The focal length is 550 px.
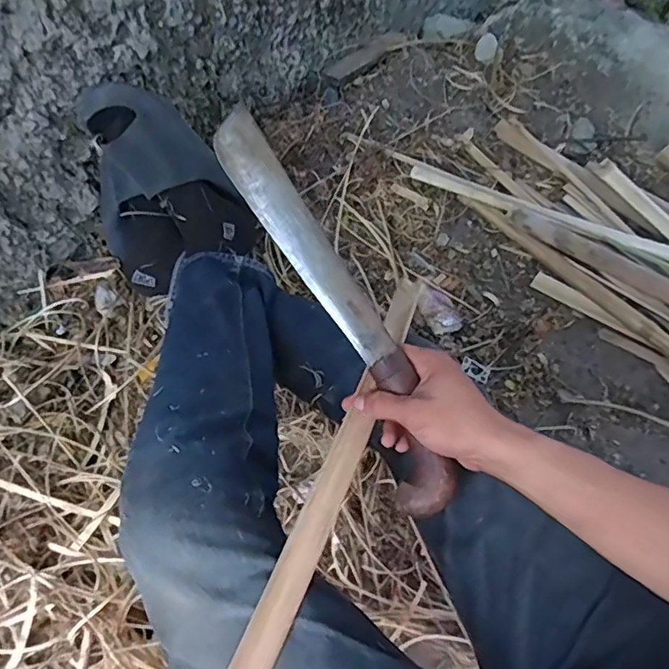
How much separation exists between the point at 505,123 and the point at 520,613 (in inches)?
37.85

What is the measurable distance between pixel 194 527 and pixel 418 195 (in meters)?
0.783

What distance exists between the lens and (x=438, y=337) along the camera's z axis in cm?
93.1

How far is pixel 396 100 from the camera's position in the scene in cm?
118.1

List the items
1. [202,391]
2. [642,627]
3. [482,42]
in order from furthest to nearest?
[482,42], [202,391], [642,627]

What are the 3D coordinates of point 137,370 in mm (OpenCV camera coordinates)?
(-299, 55, 834)

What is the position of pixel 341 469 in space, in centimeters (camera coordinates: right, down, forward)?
(0.6, 11.3, 46.1)

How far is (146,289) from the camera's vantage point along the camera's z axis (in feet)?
2.861

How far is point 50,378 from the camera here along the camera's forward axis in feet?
2.703

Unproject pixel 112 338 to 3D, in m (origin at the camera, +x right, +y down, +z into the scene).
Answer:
(-0.348, 0.006, 0.862)

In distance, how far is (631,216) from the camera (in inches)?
40.49

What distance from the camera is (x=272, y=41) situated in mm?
998

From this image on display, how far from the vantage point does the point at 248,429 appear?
1.772 feet

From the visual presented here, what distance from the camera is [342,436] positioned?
1.542ft

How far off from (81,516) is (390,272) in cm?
60.7

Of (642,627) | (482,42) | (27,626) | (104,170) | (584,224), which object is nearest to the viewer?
(642,627)

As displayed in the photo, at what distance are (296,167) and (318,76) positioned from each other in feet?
0.857

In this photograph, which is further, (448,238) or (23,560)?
(448,238)

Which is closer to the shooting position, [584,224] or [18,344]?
[18,344]

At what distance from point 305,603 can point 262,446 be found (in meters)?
0.172

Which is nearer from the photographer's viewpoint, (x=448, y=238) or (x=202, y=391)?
(x=202, y=391)

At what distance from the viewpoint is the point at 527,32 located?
49.93 inches

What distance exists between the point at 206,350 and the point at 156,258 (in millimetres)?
319
